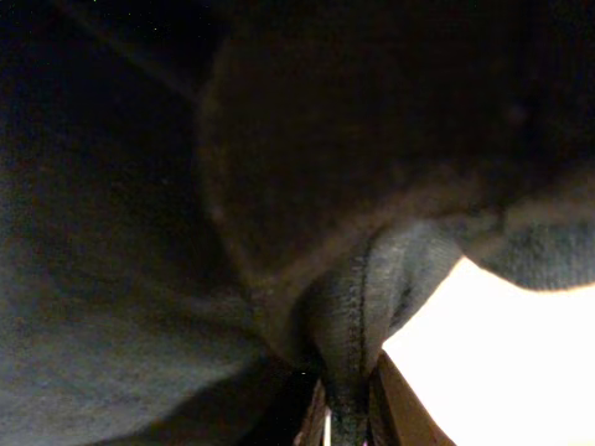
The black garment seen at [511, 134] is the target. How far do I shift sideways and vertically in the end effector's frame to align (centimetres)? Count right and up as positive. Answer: 5.6, 4.1
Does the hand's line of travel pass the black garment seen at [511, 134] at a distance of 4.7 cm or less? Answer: no
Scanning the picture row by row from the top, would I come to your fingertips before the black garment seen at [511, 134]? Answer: no
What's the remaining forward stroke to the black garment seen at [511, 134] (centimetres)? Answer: 6.5
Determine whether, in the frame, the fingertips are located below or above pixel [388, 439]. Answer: above
